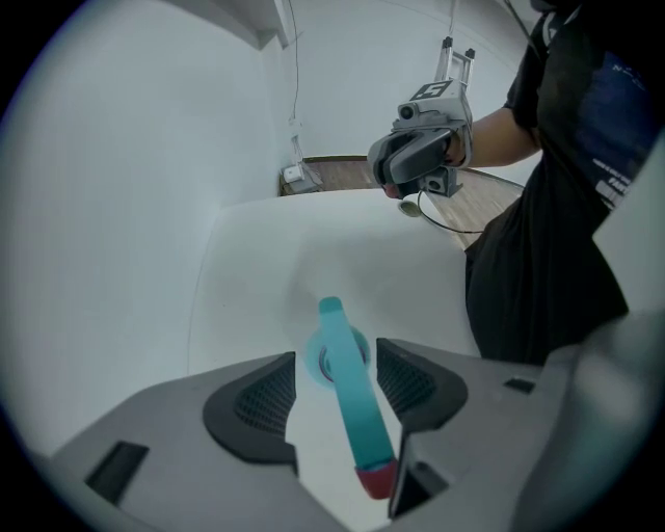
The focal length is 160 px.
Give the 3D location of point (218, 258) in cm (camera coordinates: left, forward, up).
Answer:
(26.0, 30.2, 1.4)

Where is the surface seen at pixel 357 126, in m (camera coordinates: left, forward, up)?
(-0.277, 1.550, 1.710)

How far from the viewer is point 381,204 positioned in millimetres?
397

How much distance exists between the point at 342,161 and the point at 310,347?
91.39 inches

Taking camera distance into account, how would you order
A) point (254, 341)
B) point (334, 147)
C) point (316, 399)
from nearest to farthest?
point (316, 399), point (254, 341), point (334, 147)

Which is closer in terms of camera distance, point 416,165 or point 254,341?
point 416,165

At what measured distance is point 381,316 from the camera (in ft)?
0.847

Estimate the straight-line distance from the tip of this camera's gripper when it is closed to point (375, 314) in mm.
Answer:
165

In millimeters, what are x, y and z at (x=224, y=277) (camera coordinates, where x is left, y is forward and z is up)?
(226, 281, -27)

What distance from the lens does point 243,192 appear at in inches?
19.56

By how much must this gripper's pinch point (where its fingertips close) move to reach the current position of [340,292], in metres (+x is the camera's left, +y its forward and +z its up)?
(-0.001, 0.166, 0.003)

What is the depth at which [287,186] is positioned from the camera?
43.03 inches

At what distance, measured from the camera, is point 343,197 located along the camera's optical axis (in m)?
0.402

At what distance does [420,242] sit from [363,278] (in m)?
0.174

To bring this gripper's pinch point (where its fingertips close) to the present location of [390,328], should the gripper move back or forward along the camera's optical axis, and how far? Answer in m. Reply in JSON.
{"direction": "forward", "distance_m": 0.138}

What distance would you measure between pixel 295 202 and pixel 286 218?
0.063 meters

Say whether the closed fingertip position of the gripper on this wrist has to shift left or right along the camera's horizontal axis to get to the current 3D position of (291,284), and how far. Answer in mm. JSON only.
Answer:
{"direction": "left", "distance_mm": 89}

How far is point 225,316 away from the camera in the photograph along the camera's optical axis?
0.801 ft

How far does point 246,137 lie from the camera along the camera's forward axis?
0.492m

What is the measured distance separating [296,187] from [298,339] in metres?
1.075

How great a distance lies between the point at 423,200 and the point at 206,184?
58.4 cm

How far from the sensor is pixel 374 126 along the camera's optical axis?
156.1 centimetres

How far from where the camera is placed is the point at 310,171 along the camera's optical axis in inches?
45.36

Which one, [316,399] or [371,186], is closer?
[316,399]

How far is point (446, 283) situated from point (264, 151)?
1.066 meters

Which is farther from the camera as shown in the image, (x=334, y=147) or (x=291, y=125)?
(x=334, y=147)

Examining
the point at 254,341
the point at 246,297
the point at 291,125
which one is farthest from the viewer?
the point at 291,125
